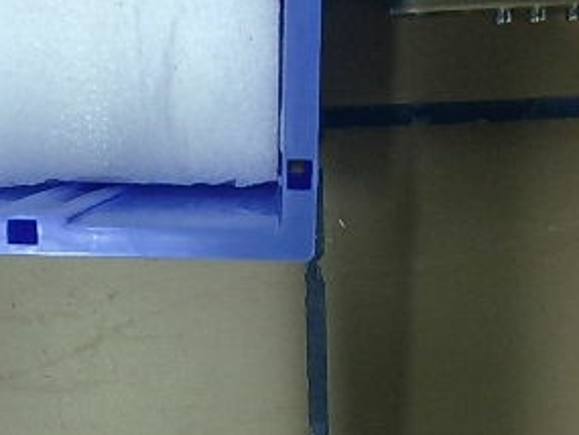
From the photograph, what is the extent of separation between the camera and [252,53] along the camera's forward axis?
0.42 meters

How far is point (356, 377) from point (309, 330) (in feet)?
0.11

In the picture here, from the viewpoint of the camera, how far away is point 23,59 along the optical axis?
418 mm

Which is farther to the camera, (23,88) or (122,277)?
(122,277)

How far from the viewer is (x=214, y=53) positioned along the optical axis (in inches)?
16.55

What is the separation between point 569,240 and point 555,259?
11 mm

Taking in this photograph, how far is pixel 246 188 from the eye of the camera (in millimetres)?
430

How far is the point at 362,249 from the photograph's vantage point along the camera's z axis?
1.524ft

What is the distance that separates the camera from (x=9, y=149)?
42.2 cm

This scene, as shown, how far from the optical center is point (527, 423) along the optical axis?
474 mm

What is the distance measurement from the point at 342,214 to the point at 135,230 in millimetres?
165

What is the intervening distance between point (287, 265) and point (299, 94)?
15.9 centimetres

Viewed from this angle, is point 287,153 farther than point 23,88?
No

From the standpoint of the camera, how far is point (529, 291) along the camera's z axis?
0.47 m

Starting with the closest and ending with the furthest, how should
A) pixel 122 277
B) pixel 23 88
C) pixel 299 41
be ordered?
pixel 299 41
pixel 23 88
pixel 122 277

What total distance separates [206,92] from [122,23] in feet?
0.15

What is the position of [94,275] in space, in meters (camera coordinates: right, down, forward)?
(-0.097, 0.029, 0.464)

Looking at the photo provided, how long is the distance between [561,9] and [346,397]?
20.6 cm

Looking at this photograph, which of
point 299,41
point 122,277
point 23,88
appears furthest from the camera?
point 122,277

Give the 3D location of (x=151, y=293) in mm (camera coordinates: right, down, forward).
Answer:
(-69, 38, 465)

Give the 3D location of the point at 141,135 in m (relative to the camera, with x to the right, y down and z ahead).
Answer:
(-0.066, -0.036, 0.423)

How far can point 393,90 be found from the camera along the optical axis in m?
0.46

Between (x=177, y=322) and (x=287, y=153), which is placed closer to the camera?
(x=287, y=153)
